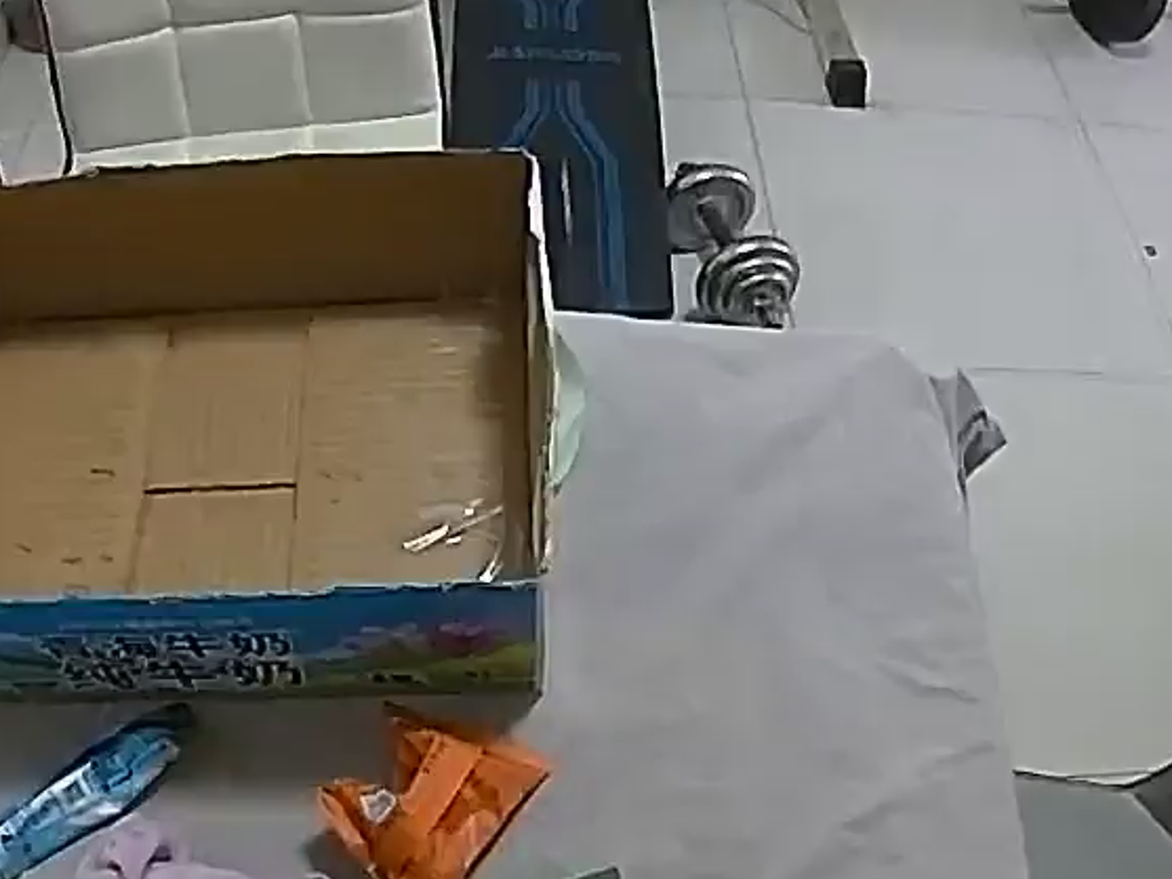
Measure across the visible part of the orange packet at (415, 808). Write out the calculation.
Real size ~ 7.4 cm
Opposite edges: (369, 878), (470, 728)
Size in pixels = sqrt((470 - 369)**2 + (878 - 728)**2) = 181 px
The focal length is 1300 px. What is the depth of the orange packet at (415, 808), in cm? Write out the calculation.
Distance from the camera = focal length * real size / size in pixels = 1300 * 7.4 / 181 = 53.1 cm
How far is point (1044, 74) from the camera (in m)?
1.965
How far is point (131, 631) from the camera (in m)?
0.505
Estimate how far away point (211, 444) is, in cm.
63.3
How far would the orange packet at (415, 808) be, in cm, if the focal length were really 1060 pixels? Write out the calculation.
Distance from the camera = focal length * real size / size in pixels = 1060 * 7.4 / 181 = 43.3 cm
